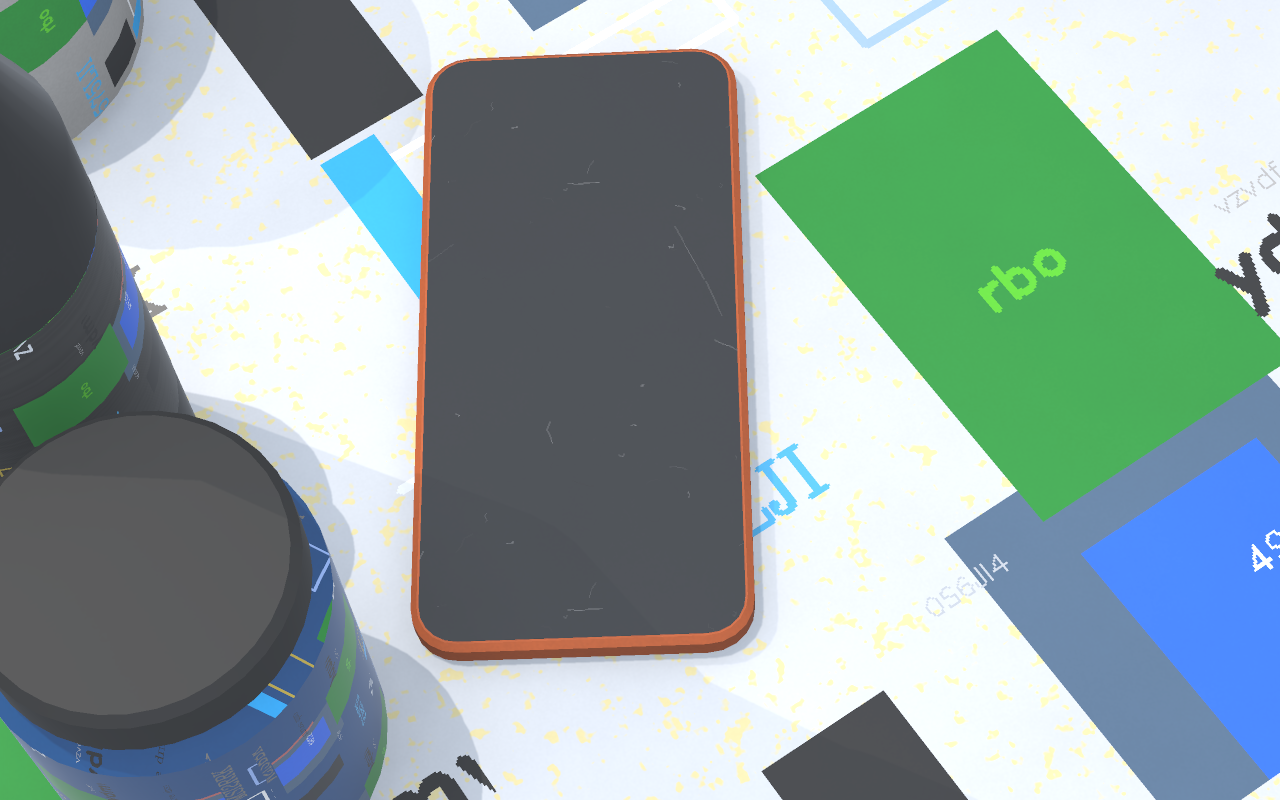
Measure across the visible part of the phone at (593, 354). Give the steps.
Real size ≈ 7.6 cm
Opposite edges: (418, 360), (745, 349)
Apparent size = √((745 - 418)² + (360 - 349)²) = 327 px
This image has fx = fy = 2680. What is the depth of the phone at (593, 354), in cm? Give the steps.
Distance from the camera = focal length × real size / apparent size = 2680 × 7.6 / 327 = 62.3 cm
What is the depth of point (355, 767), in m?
0.561
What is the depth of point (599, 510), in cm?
60.5
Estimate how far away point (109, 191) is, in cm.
66.3
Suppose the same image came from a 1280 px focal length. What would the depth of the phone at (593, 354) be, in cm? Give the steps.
Distance from the camera = focal length × real size / apparent size = 1280 × 7.6 / 327 = 29.7 cm
